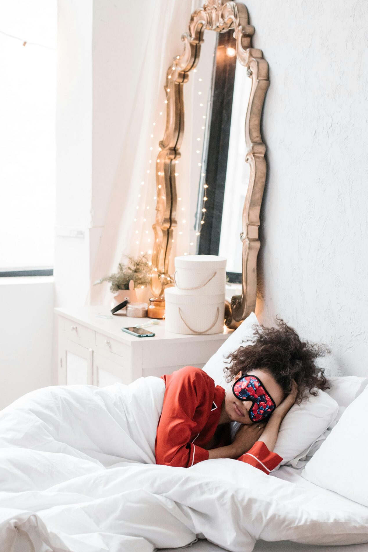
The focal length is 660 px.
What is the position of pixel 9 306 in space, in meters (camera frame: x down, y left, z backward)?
(0.17, 0.99, -3.73)

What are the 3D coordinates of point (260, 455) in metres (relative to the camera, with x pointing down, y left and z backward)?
(0.51, -0.22, -1.90)

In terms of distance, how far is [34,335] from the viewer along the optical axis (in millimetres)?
3812

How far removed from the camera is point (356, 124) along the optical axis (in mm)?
2118

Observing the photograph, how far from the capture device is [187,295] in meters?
2.66

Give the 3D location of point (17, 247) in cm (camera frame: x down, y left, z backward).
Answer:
(-17, 100, -394)

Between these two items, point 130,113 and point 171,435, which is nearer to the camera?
point 171,435

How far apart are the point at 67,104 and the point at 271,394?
2313 millimetres

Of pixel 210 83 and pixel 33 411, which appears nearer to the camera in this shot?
pixel 33 411

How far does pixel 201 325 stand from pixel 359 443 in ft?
3.32

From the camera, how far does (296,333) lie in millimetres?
2278

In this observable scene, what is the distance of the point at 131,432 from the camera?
6.44 feet

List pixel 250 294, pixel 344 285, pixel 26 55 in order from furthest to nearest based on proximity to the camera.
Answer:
pixel 26 55, pixel 250 294, pixel 344 285

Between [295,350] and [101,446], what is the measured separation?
0.65m

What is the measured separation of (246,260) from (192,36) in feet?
3.68

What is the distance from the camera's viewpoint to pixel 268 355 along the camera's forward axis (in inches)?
80.8

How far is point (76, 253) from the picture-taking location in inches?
143

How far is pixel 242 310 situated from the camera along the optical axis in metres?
2.68

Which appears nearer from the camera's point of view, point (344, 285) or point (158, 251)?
point (344, 285)

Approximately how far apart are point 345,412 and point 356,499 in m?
0.28

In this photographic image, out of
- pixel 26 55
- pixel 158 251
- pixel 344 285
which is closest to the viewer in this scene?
pixel 344 285

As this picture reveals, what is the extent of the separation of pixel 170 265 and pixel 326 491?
1.62 metres

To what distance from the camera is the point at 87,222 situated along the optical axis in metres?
3.50
